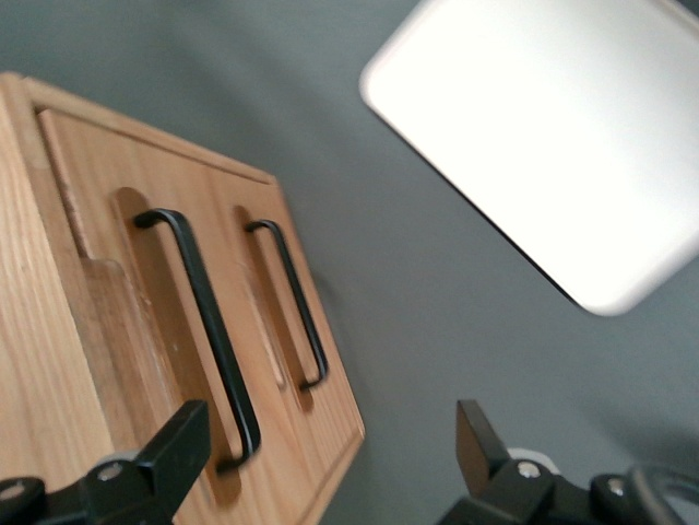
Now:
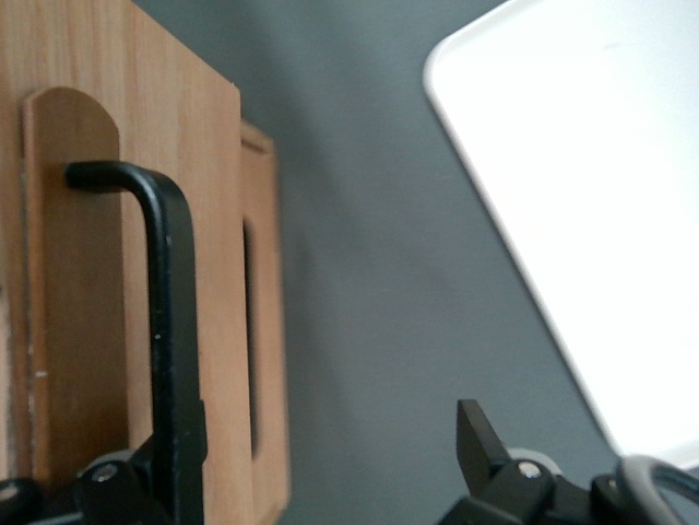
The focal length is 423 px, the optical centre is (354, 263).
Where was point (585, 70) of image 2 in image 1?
[471, 53]
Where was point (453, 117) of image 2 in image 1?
[393, 115]
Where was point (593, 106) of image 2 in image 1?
[485, 75]
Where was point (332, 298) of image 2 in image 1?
[350, 270]
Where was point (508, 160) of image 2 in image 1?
[440, 131]
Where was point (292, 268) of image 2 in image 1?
[315, 259]
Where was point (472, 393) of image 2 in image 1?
[472, 304]
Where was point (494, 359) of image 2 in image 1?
[479, 273]
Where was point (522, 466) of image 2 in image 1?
on the gripper
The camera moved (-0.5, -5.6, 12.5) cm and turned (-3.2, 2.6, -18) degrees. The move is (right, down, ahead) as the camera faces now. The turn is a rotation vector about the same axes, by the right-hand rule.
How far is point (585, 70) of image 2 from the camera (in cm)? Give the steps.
In image 1: (471, 53)
Lens distortion: small
Corrected for the turn = (471, 53) rotated by (3.2, -2.6, 18) degrees = (517, 71)
Disparity in x = 517 - 585 = -68 px
Pixels from centre = 517 - 354 = 163 px
Depth = (focal length * move right - pixels from centre * move ahead) / disparity = (423 * (-0.5) - 163 * 12.5) / (-68) = (-211.5 - 2037.5) / (-68) = -2249 / (-68) = 33.1 cm
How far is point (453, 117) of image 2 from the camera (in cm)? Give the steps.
In image 1: (393, 115)
Lens distortion: small
Corrected for the turn = (393, 115) rotated by (3.2, -2.6, 18) degrees = (423, 106)
Disparity in x = 423 - 453 = -30 px
Pixels from centre = 423 - 354 = 69 px
Depth = (focal length * move right - pixels from centre * move ahead) / disparity = (423 * (-0.5) - 69 * 12.5) / (-30) = (-211.5 - 862.5) / (-30) = -1074 / (-30) = 35.8 cm
